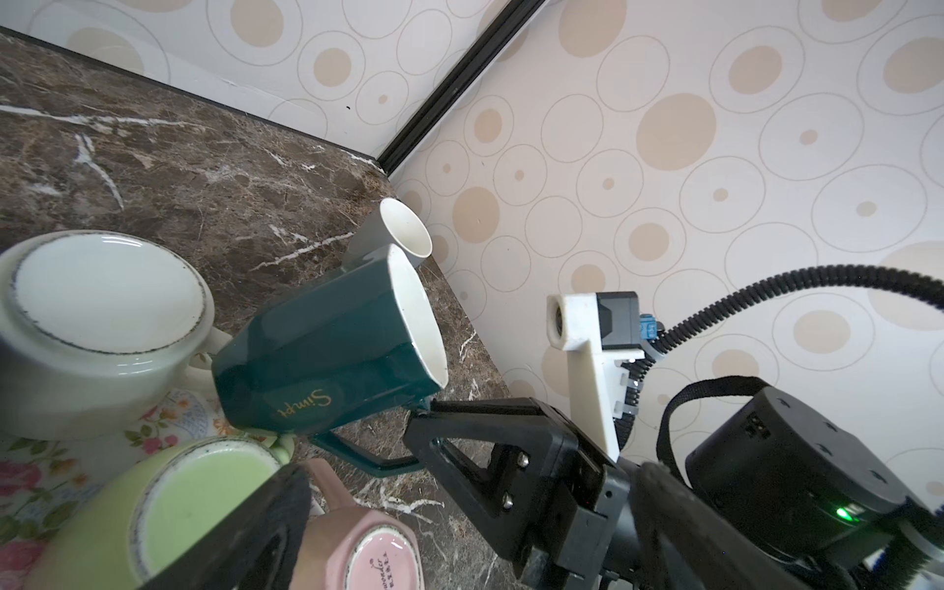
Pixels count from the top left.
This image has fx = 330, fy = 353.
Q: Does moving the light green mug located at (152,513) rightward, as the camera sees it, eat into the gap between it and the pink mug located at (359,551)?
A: yes
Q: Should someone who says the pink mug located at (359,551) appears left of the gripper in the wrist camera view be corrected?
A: no
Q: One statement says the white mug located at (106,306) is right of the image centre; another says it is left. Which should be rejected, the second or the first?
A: the first
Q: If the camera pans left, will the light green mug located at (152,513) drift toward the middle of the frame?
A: yes
